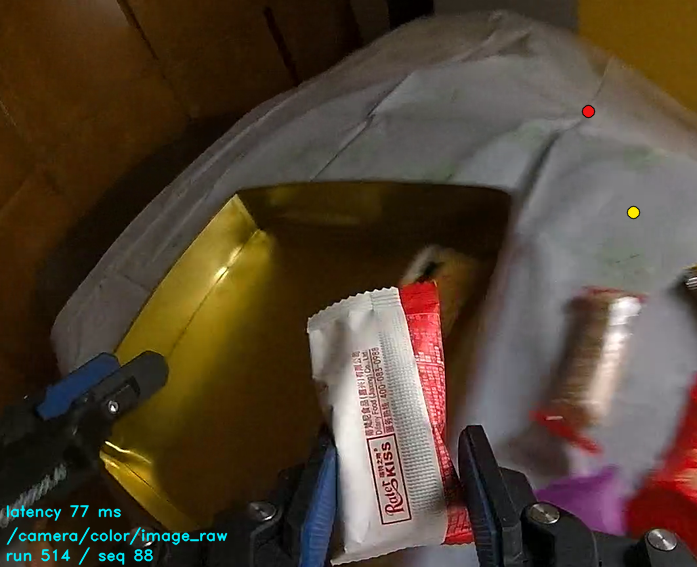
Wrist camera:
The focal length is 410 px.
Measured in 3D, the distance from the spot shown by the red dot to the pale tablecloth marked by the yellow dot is 31.5 cm.
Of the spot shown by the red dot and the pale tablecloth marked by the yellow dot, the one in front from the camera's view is the pale tablecloth marked by the yellow dot.
